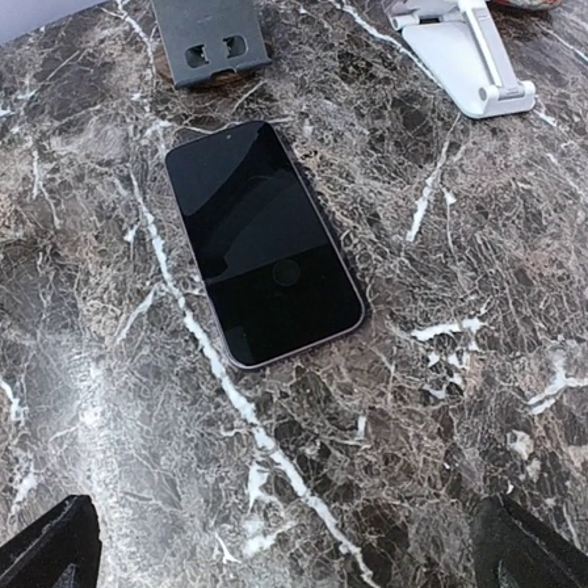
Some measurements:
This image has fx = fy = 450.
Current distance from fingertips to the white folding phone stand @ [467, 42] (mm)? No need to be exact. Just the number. 336
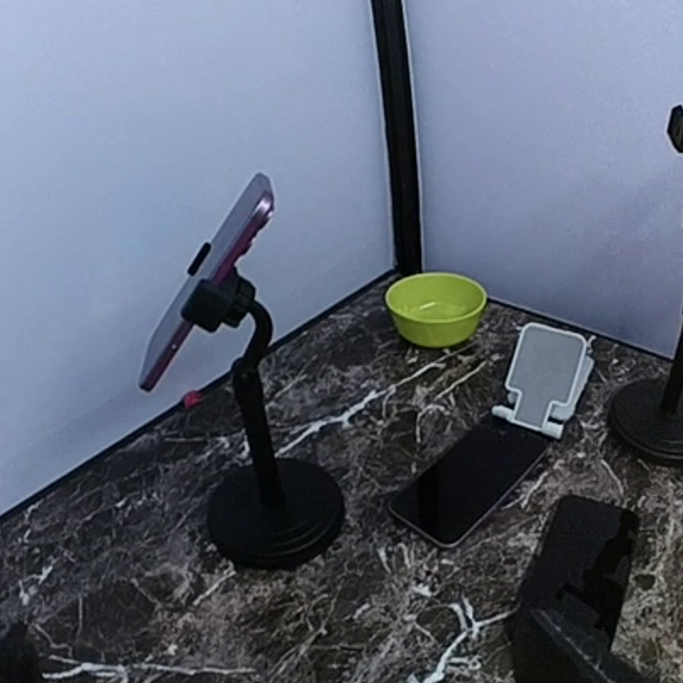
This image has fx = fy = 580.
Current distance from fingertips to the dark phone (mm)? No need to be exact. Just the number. 400
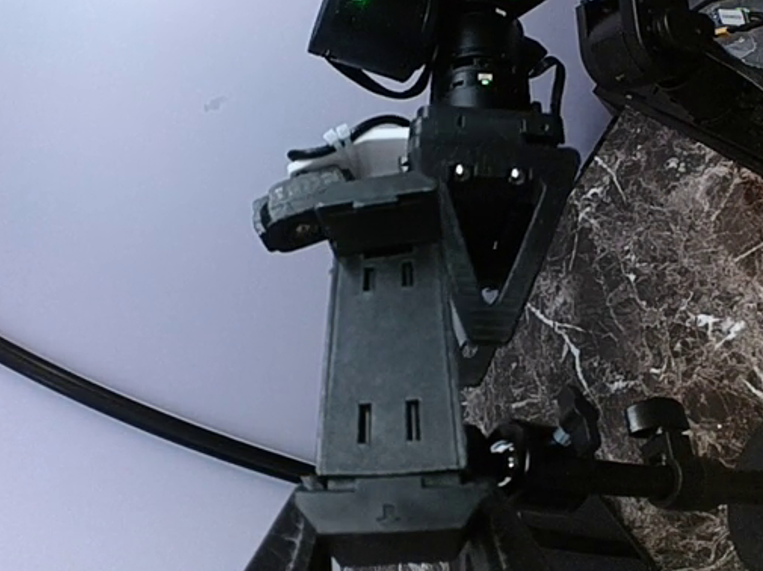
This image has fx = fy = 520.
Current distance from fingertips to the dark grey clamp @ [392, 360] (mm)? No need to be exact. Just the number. 29
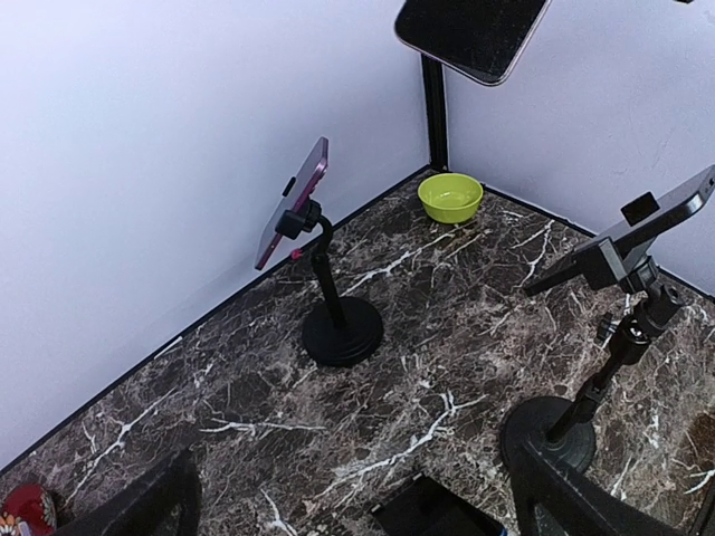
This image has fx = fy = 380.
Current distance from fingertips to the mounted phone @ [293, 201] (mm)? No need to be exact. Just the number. 300
